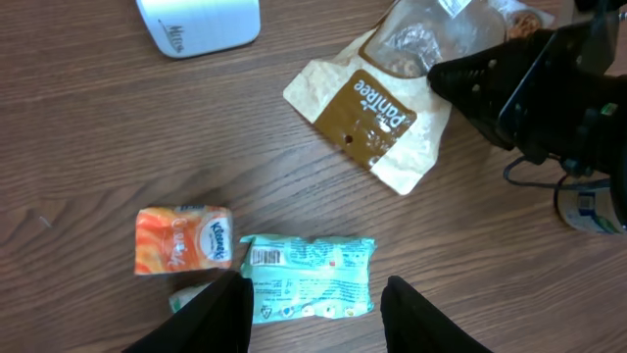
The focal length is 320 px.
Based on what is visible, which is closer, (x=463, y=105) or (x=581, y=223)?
(x=463, y=105)

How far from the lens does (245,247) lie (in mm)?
296

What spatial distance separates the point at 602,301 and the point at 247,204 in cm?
41.5

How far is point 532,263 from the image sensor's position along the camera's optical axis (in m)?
0.348

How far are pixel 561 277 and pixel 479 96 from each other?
25.7 centimetres

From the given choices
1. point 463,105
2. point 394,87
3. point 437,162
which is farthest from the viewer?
point 437,162

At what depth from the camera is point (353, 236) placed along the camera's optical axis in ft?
1.030

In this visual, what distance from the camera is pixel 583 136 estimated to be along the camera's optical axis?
7.57 inches

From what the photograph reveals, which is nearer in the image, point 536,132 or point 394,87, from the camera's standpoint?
point 536,132

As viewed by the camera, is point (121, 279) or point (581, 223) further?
point (581, 223)

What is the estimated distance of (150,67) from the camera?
29.1cm

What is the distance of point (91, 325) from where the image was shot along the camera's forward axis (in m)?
0.269

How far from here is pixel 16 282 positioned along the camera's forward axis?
262 millimetres

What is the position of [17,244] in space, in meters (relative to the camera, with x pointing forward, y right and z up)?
(0.264, -0.249, -0.056)

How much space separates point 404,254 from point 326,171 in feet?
0.379

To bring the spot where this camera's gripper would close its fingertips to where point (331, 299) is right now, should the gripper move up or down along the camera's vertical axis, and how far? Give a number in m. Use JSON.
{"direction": "down", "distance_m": 0.074}

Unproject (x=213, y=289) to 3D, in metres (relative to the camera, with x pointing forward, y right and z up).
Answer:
(0.080, -0.026, -0.028)

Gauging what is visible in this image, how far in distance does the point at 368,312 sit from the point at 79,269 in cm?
26.4

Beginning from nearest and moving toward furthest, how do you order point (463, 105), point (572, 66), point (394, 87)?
1. point (572, 66)
2. point (463, 105)
3. point (394, 87)

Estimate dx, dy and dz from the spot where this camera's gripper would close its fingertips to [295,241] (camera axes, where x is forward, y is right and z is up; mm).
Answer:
(190, -17, -23)

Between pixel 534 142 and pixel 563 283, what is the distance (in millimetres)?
234

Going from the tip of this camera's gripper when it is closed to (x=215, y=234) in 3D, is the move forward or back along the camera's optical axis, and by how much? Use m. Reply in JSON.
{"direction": "forward", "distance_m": 0.168}

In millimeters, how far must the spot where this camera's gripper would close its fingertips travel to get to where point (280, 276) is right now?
190

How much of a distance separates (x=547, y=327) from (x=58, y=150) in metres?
0.520

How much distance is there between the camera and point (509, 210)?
0.347 meters

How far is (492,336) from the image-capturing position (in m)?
0.334

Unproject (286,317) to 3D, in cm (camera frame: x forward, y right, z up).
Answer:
(27.5, -2.5, -12.1)
